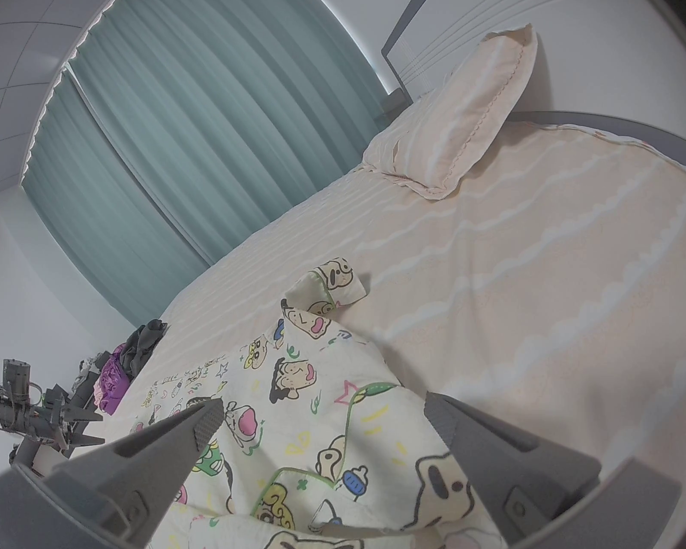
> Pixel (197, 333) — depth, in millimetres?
about 461 mm
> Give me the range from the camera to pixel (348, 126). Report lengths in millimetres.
about 1320 mm
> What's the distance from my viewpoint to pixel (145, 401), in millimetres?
about 317 mm
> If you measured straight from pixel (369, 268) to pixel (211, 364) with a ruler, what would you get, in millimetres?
about 278 mm
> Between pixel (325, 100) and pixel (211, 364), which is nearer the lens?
pixel (211, 364)
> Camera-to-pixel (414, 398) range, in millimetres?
about 106 mm
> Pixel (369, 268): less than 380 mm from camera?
yep
